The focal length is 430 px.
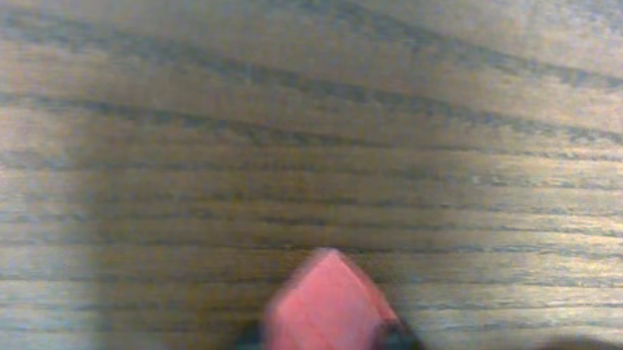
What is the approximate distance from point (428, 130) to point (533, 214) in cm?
3.5

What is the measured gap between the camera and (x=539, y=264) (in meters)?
0.106

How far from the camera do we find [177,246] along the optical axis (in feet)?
0.320

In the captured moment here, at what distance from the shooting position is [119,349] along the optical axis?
9.7cm

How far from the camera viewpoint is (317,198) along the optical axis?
10.0 cm

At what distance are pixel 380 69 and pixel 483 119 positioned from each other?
28 mm

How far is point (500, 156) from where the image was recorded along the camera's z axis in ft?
0.342

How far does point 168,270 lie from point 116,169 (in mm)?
25

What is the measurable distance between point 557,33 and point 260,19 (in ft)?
0.239

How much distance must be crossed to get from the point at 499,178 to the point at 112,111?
92mm

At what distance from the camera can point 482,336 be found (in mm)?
105

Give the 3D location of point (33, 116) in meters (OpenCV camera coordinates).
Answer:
(-0.060, -0.013, 0.094)

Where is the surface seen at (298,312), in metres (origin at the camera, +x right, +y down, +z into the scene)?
(-0.003, 0.028, 0.087)

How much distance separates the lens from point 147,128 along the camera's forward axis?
3.80 inches

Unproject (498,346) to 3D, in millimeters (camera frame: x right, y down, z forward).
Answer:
(47, 43, 105)

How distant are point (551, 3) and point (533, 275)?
2.67 inches

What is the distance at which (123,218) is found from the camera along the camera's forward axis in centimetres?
9.6

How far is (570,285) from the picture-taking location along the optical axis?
106 mm
